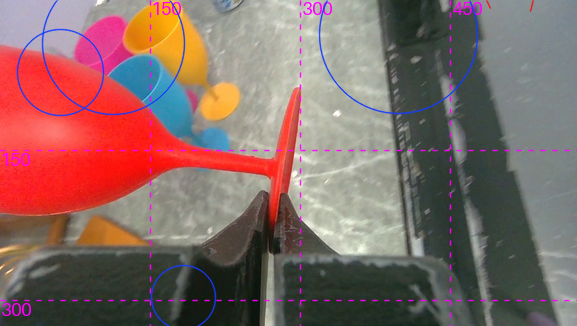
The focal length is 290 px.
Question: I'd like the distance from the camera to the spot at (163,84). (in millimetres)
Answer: 312 millimeters.

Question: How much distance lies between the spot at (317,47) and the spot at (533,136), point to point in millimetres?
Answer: 315 millimeters.

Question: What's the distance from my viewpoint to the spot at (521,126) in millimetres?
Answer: 336 millimeters.

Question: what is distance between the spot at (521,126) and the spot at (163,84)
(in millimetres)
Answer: 406 millimeters.

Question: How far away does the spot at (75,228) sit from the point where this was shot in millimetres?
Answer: 481 millimeters.

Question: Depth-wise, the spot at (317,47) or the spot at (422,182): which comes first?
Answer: The spot at (422,182).

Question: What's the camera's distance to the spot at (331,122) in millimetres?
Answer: 415 millimeters.

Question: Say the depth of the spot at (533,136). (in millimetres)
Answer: 328 millimeters.

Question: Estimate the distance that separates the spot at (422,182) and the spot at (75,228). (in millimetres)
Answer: 535 millimeters.

